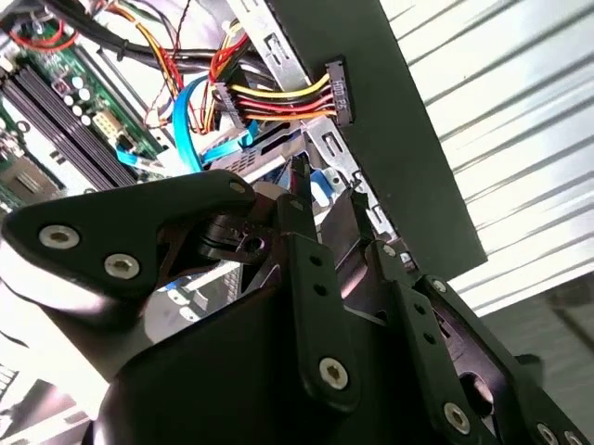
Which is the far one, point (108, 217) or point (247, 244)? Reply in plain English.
Between point (108, 217) and point (247, 244), the greater distance from the camera belongs to point (247, 244).

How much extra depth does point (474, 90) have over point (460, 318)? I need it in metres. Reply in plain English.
The range offset of point (474, 90) beyond point (460, 318) is 0.217 meters.

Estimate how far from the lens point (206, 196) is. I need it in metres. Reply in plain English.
The depth of point (206, 196) is 0.099 meters.

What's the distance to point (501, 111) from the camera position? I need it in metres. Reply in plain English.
The distance between the camera and point (501, 111) comes out to 0.336 meters.

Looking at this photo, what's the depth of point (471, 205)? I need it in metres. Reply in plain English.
The z-distance from the camera to point (471, 205) is 0.386 meters.

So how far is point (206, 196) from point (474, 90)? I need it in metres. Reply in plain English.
Point (206, 196) and point (474, 90) sit about 0.312 meters from each other.

